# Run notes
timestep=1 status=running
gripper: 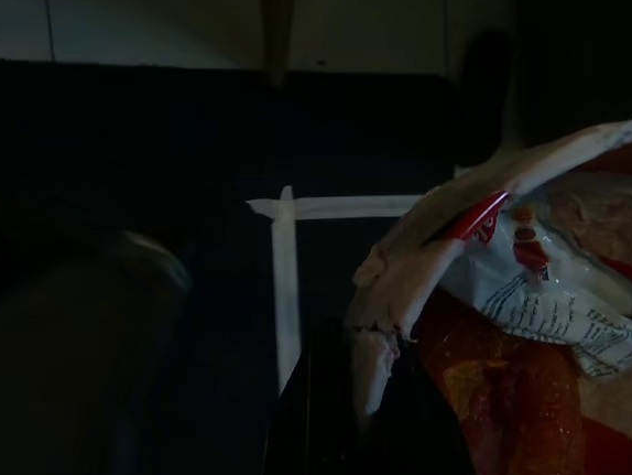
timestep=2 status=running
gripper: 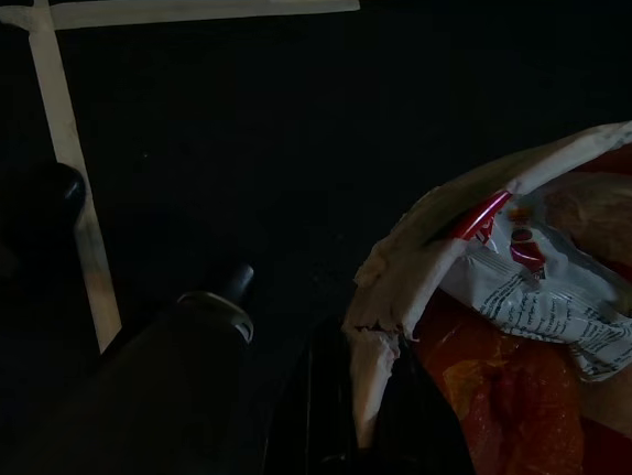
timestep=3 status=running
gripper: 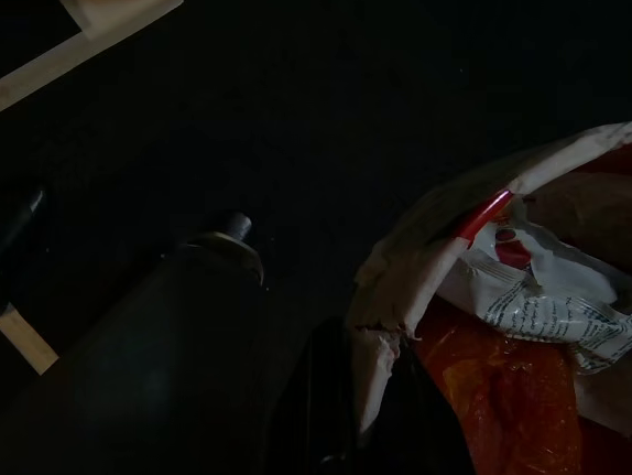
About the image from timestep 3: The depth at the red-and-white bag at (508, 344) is 14.9 centimeters.
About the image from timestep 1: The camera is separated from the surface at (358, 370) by 7.0 centimeters.
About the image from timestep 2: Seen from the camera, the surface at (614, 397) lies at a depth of 16.9 centimeters.
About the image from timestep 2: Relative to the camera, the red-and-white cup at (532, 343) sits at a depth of 13.9 centimeters.
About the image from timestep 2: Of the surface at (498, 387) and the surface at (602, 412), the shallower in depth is the surface at (498, 387).
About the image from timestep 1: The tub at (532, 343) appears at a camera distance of 12.5 centimeters.
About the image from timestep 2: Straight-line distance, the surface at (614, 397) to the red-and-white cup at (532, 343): 6.1 centimeters.
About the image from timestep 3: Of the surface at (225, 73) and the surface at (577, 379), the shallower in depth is the surface at (577, 379).
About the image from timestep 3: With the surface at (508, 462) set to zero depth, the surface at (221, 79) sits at 48.9 centimeters.
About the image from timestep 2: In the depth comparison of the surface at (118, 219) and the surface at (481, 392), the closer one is the surface at (481, 392).
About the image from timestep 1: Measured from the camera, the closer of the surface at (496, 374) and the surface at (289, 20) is the surface at (496, 374).
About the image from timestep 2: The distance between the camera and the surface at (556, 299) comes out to 13.0 centimeters.
